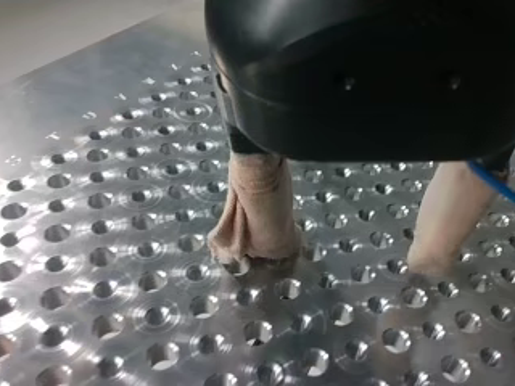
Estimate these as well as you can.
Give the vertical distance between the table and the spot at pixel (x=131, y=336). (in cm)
The spot at pixel (x=131, y=336) is 0.0 cm above the table.
